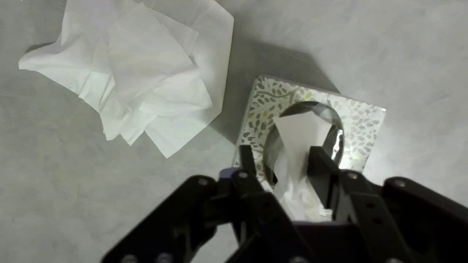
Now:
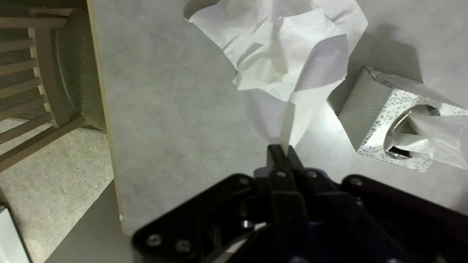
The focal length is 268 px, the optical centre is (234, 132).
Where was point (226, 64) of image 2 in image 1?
[89, 111]
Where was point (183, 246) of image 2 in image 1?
on the gripper
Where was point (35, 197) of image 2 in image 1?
out of view
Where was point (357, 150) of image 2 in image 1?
hidden
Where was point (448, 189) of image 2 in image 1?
hidden
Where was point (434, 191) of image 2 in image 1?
hidden
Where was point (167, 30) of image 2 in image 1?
[13, 88]
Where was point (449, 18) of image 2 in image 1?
out of view
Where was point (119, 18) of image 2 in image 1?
out of view
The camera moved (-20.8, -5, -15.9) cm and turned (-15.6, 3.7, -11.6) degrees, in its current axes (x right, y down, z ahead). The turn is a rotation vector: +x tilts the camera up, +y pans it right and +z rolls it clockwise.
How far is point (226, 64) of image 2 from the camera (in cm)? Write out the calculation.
Same point in image 1: (89, 111)
Lens distortion: small
With the camera's turn undone = (89, 111) rotated by (15.6, -3.7, 11.6) degrees = (69, -3)
Parallax in x = 69 - 226 = -157 px
Pixels from centre = 69 - 234 = -165 px
Depth = (focal length · move right - pixels from centre · move ahead) / parallax = (268 · (-20.8) - (-165) · (-15.9)) / (-157) = (-5574.4 - 2623.5) / (-157) = -8197.9 / (-157) = 52.2 cm
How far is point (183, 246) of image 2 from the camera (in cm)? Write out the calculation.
Same point in image 1: it moves with the camera, so can't triangulate
Depth by eye ≈ 8.7 cm
